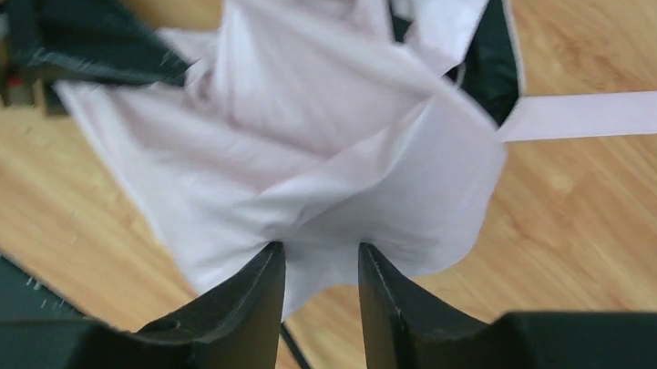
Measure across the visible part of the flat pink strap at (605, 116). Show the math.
Real size ≈ 2.9 cm
Edges: (604, 93), (606, 135)
Size in the image = sqrt((606 - 604)^2 + (135 - 93)^2) = 42 px
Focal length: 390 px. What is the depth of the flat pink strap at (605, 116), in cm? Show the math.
Depth = focal length * real size / size in the image = 390 * 2.9 / 42 = 26.9 cm
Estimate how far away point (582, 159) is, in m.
0.279
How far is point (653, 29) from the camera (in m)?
0.269
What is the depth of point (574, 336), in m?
0.033
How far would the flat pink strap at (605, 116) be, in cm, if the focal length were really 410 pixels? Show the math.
Depth = focal length * real size / size in the image = 410 * 2.9 / 42 = 28.3 cm
